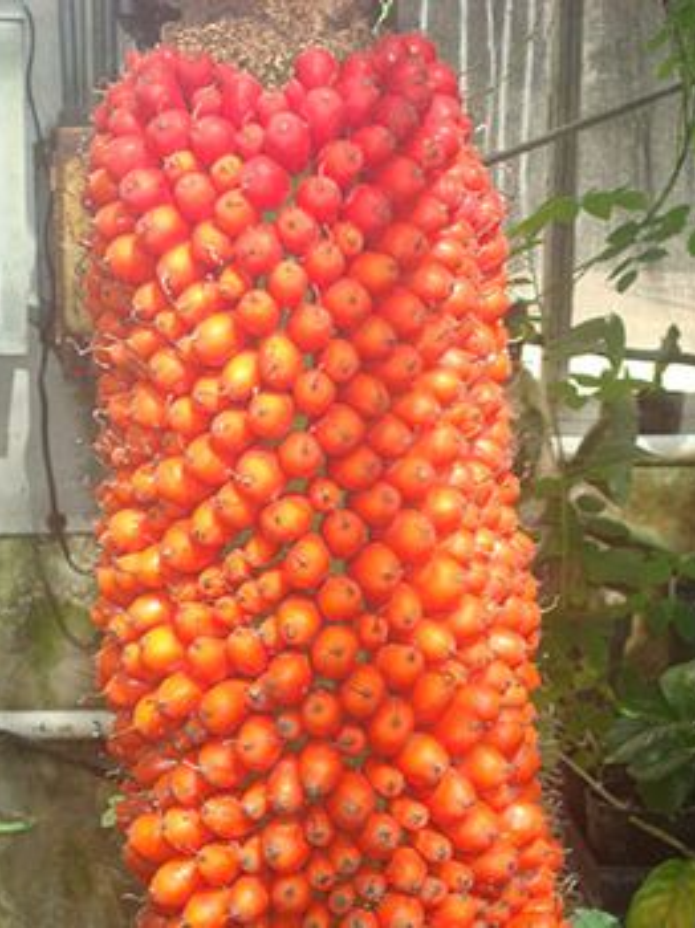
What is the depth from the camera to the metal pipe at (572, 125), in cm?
161.9
